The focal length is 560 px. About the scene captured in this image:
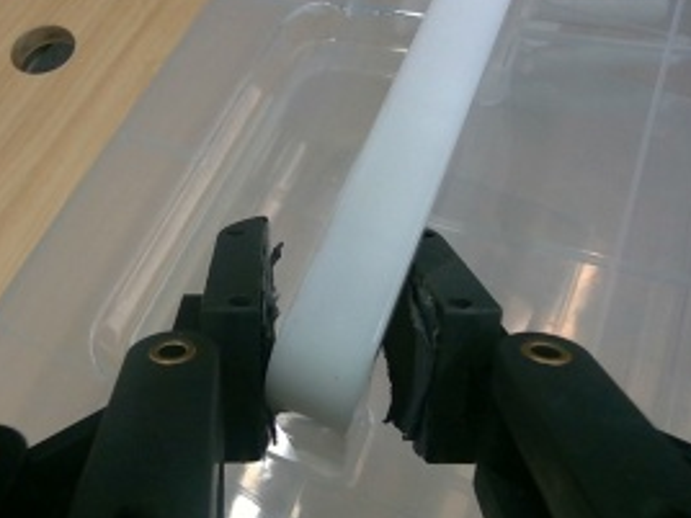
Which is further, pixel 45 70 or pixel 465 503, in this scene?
pixel 45 70

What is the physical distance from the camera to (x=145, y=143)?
0.372 m

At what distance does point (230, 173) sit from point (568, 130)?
8.62 inches

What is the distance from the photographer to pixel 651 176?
36.0 centimetres

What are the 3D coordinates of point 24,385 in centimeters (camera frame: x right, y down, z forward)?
(-18.2, 7.2, 29.8)

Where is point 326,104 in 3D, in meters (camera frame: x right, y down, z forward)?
(-0.014, -0.107, 0.392)

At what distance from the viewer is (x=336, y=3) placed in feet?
1.428

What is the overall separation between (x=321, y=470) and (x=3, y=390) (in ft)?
0.605

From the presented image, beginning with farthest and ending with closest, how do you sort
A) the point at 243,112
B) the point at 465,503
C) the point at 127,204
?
the point at 243,112 → the point at 127,204 → the point at 465,503

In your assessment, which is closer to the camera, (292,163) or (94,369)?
(94,369)

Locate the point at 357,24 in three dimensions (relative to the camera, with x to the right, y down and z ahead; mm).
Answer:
(7, -176, 426)

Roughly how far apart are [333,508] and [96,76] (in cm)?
33.6

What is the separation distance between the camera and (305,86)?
1.308 feet

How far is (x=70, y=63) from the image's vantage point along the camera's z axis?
400 mm

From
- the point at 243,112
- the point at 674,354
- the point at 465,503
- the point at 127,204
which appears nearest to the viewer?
the point at 465,503

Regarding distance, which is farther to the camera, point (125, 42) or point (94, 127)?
point (125, 42)

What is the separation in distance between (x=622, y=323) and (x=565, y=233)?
5.9cm

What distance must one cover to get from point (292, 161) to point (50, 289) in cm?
17.3

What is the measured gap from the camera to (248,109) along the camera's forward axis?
1.272ft

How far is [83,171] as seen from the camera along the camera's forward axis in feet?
1.184

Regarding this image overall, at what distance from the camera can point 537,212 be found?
35.1 centimetres

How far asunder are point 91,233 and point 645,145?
0.353 m

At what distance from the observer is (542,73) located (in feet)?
1.297
